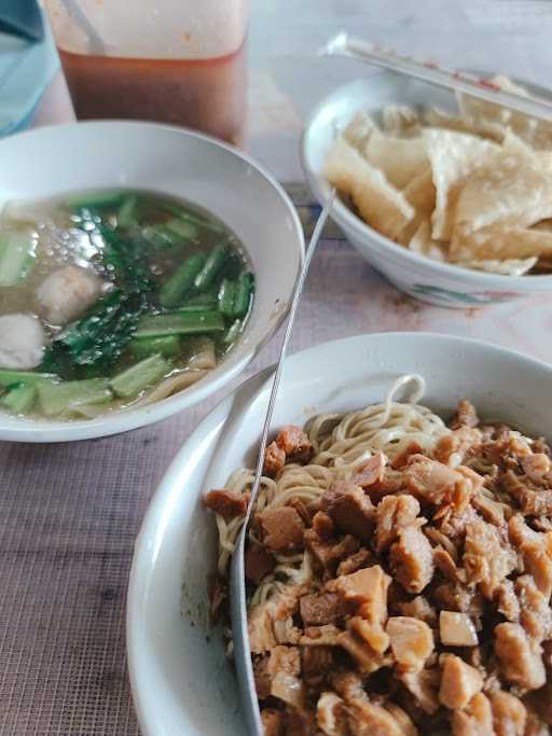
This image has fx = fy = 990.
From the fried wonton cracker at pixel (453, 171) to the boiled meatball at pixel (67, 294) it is 0.187 meters.
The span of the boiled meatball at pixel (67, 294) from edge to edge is 0.030 meters.
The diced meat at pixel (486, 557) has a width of 0.018 meters.
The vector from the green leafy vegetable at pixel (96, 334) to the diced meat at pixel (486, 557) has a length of 0.195 meters.
